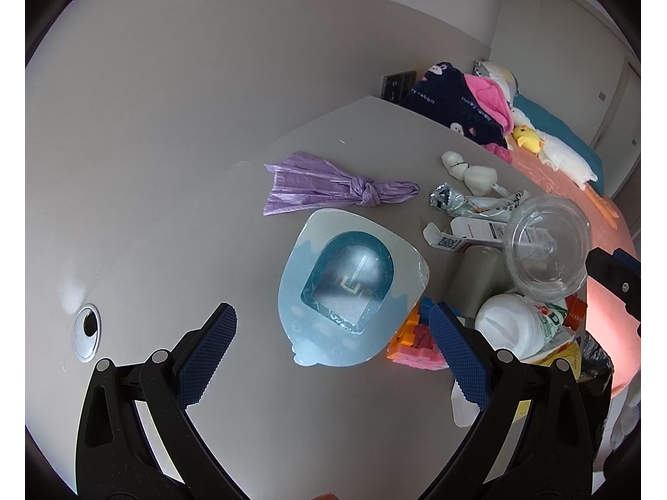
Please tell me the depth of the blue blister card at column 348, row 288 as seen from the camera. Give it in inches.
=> The picture puts the blue blister card at column 348, row 288 at a depth of 5.4 inches.
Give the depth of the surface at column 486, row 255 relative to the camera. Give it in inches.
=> The range from the camera to the surface at column 486, row 255 is 6.2 inches.
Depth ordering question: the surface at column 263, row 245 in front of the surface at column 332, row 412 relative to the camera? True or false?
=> False
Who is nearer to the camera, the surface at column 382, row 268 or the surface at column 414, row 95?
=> Depth-wise, of the surface at column 382, row 268 and the surface at column 414, row 95, the nearer is the surface at column 382, row 268.
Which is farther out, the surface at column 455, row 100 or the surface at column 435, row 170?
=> Seen from the camera, of the surface at column 455, row 100 and the surface at column 435, row 170 the further one is the surface at column 455, row 100.
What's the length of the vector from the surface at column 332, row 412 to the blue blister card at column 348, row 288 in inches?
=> The blue blister card at column 348, row 288 lies at a distance from the surface at column 332, row 412 of about 3.5 inches.
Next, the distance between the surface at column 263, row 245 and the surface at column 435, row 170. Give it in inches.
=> The surface at column 435, row 170 lies at a distance from the surface at column 263, row 245 of about 9.0 inches.
